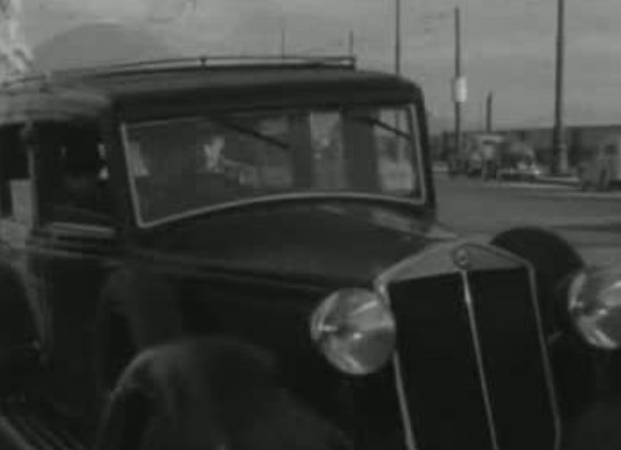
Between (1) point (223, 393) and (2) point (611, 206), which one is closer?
(1) point (223, 393)

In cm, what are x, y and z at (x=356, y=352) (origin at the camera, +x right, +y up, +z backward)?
(13, -37, -372)

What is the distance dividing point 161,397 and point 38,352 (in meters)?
2.24

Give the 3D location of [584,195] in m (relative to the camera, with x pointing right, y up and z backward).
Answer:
(6.79, 0.72, -32.52)

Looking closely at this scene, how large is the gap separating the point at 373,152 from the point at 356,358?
1588 mm

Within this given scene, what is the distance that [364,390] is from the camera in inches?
151

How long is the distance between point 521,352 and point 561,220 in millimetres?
16820

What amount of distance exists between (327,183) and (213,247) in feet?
2.27

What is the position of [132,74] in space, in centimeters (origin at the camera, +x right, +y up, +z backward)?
(-76, 65, -551)

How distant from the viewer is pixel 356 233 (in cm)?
443

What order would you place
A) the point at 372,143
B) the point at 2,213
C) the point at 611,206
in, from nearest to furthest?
1. the point at 372,143
2. the point at 2,213
3. the point at 611,206

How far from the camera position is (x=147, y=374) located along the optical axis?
3883 mm

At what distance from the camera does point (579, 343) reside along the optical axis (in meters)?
4.25

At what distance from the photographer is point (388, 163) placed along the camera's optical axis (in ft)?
17.1

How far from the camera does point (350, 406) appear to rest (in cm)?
385

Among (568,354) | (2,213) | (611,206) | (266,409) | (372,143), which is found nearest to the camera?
(266,409)

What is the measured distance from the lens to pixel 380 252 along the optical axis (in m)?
4.10

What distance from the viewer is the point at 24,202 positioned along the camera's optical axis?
594 cm

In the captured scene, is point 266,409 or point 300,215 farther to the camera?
point 300,215

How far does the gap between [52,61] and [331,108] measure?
1.73 m

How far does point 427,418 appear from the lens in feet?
12.6

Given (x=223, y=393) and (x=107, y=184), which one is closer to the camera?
(x=223, y=393)

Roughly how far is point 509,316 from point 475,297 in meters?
0.14
